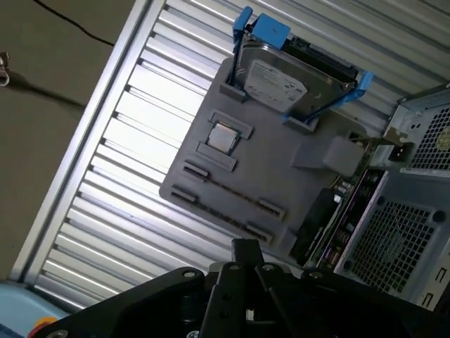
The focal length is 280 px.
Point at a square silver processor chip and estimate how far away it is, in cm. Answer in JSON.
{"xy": [222, 139], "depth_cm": 35.9}
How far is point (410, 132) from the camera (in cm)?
34.0
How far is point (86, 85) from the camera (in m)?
1.139
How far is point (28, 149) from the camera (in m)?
1.154
